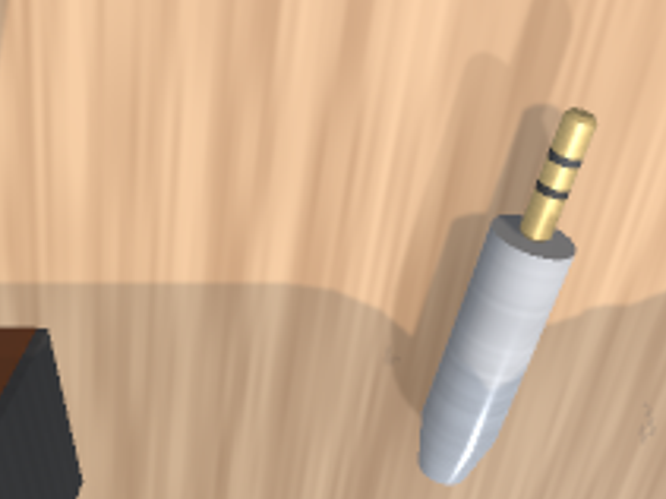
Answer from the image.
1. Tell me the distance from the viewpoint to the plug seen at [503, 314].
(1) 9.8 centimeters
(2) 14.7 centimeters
1
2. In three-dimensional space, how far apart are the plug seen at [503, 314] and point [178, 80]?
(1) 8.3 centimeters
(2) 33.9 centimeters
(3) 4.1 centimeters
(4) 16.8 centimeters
3
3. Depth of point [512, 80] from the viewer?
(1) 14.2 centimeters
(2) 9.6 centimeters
2
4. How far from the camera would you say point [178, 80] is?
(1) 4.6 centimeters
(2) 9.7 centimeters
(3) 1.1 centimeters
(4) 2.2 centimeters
2
